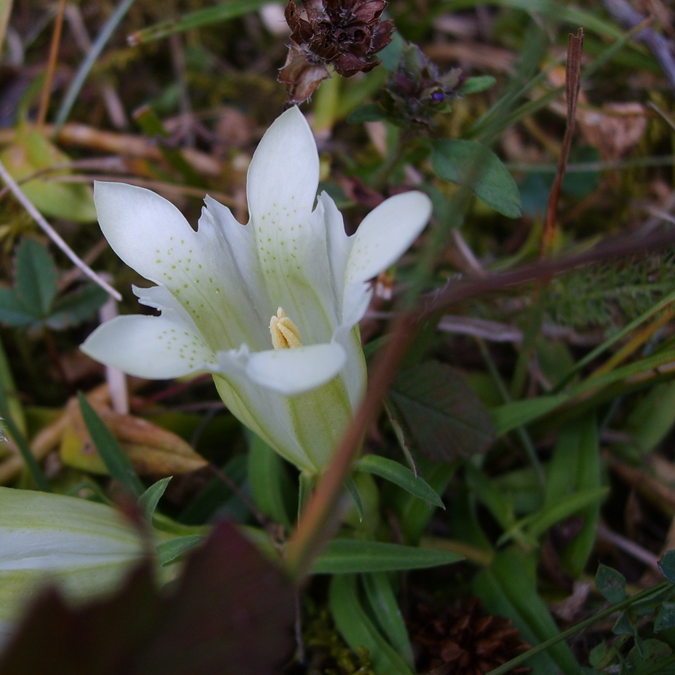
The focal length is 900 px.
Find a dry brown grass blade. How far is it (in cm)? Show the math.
Position in the image: (568, 137)
Edge pixels: (543, 256), (580, 29)
Size in pixels = sqrt((580 - 543)^2 + (256 - 29)^2) = 230 px
Real size ≈ 2.6 cm
Depth = focal length * real size / size in pixels = 900 * 2.6 / 230 = 10.2 cm
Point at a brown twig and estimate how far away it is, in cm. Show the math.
Position in the image: (345, 457)
Edge pixels: (292, 575), (411, 314)
Size in pixels = sqrt((411 - 292)^2 + (575 - 314)^2) = 287 px
Real size ≈ 2.2 cm
Depth = focal length * real size / size in pixels = 900 * 2.2 / 287 = 6.9 cm
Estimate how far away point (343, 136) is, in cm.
15.1
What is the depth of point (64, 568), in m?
0.09
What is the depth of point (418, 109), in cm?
10.3
